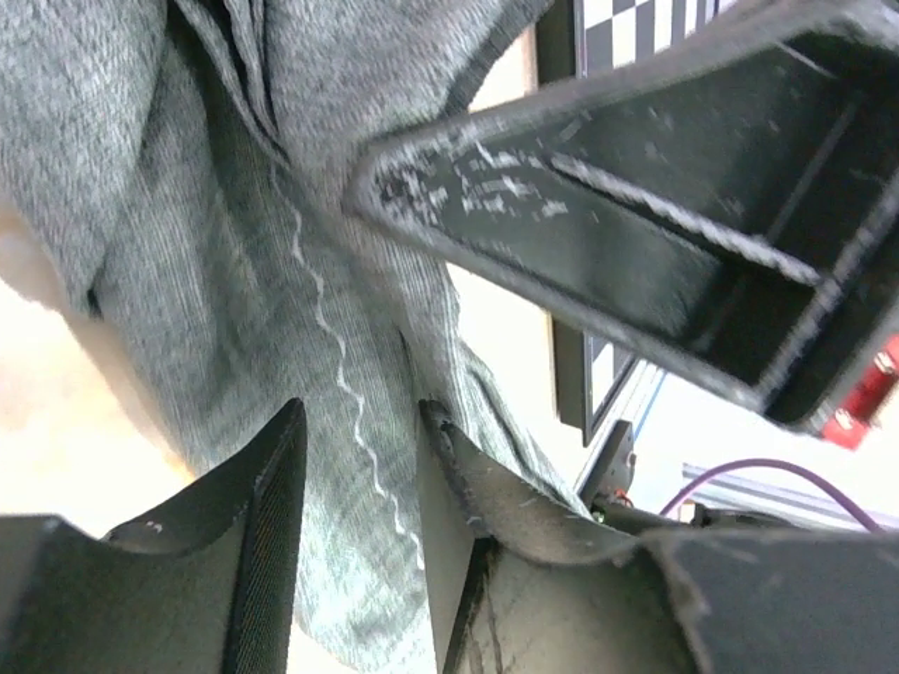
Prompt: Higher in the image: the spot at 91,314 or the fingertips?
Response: the spot at 91,314

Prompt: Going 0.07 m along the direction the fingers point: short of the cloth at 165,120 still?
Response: no

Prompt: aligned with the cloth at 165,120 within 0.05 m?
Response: no

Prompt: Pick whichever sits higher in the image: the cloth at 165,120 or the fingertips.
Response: the cloth at 165,120

